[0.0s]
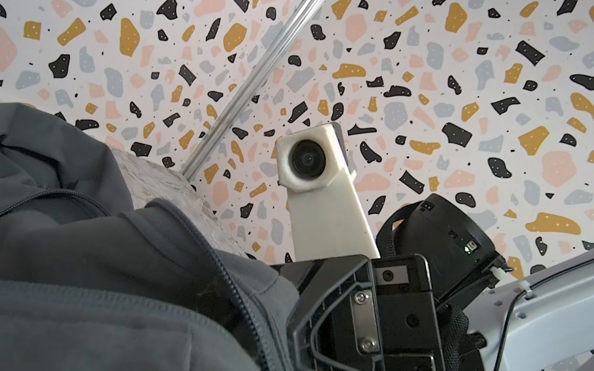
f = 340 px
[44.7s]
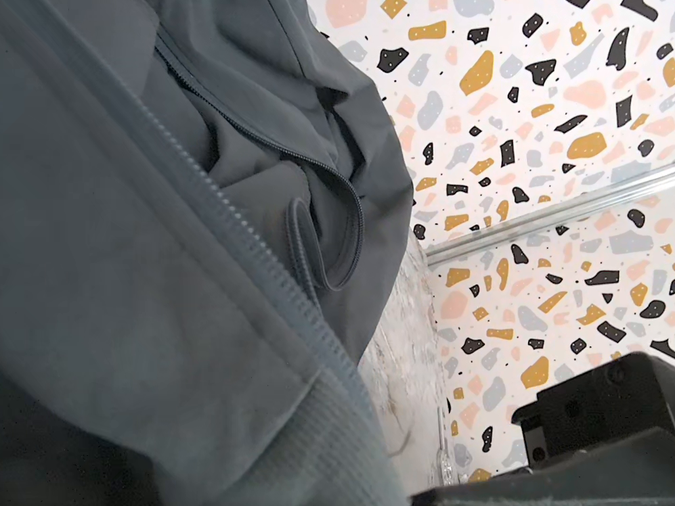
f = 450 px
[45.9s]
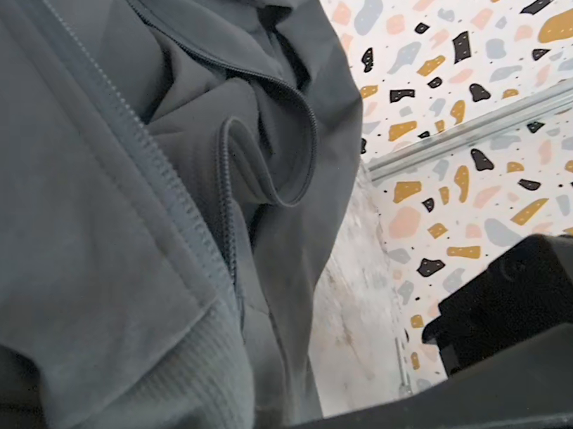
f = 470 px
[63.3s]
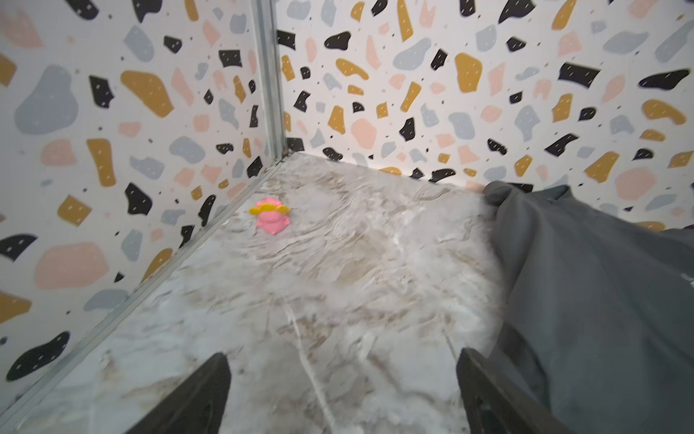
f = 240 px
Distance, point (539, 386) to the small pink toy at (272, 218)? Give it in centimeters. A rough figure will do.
They're about 33 cm apart.

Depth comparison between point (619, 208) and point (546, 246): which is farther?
Looks like point (619, 208).

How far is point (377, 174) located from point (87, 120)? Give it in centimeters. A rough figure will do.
approx 43 cm

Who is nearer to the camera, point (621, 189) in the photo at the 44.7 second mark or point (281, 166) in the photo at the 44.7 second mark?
The nearer one is point (281, 166) in the photo at the 44.7 second mark.

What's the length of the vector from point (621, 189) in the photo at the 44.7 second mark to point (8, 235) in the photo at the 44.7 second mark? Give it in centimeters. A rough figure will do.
About 96 cm, straight-line.

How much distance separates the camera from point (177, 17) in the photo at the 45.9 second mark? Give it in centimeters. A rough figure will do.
Depth: 27 cm.

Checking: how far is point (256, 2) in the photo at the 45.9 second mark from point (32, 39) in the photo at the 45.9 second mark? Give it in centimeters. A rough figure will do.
Roughly 27 cm.

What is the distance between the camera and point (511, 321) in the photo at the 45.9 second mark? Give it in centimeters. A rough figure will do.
About 14 cm from the camera.

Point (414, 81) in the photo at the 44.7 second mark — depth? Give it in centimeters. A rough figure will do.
About 68 cm.

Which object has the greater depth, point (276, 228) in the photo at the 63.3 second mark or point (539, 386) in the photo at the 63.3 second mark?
point (276, 228) in the photo at the 63.3 second mark

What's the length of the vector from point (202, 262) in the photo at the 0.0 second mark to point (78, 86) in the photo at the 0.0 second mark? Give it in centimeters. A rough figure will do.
Roughly 62 cm in a straight line.

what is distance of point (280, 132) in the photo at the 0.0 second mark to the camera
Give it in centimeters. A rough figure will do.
Point (280, 132) in the photo at the 0.0 second mark sits about 88 cm away.

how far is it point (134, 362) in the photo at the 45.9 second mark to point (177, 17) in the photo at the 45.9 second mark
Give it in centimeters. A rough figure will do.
It's about 23 cm.

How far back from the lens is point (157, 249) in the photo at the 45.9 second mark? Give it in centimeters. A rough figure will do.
The camera is 8 cm from point (157, 249) in the photo at the 45.9 second mark.

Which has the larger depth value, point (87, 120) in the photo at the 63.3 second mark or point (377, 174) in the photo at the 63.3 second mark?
I think point (377, 174) in the photo at the 63.3 second mark.

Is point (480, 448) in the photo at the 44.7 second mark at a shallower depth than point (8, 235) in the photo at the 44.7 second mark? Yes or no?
no

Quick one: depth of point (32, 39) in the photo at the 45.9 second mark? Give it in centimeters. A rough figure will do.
Point (32, 39) in the photo at the 45.9 second mark sits about 9 cm away.

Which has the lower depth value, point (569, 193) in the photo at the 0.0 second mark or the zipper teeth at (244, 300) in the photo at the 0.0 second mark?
The zipper teeth at (244, 300) in the photo at the 0.0 second mark, I think.

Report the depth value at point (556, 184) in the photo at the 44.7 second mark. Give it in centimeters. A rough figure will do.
Maybe 83 cm.

